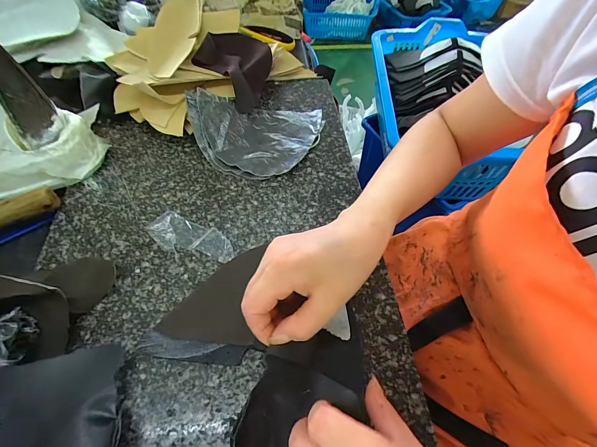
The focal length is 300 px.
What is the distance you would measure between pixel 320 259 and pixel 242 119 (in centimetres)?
26.1

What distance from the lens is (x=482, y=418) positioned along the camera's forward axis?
306 millimetres

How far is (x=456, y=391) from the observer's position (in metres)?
0.32

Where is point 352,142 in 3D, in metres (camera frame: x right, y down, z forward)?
(0.239, -0.359, 1.338)

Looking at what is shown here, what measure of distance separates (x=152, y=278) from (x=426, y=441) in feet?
0.89

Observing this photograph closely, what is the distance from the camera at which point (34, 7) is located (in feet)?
1.38

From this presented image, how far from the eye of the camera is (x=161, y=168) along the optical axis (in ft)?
1.23

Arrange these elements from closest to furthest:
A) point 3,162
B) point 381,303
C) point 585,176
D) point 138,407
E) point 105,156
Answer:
point 585,176
point 138,407
point 381,303
point 3,162
point 105,156

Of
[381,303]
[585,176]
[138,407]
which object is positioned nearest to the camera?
[585,176]

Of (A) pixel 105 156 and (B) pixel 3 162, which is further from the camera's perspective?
(A) pixel 105 156

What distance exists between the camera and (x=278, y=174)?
369 millimetres

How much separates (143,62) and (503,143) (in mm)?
464

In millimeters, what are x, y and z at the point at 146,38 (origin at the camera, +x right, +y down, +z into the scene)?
(-215, -262, 427)

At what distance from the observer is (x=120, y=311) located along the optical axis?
276 mm

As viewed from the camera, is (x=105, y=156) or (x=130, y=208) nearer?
(x=130, y=208)

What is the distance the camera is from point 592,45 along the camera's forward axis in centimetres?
18.7

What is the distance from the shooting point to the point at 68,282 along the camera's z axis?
0.868ft

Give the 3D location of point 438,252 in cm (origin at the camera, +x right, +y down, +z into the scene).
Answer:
(17.6, 3.6, 38.0)

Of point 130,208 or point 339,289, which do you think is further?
point 130,208

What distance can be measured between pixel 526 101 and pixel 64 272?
420 mm

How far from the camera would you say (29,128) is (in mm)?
330

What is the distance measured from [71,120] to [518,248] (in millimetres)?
452

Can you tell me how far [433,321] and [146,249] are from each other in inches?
12.51
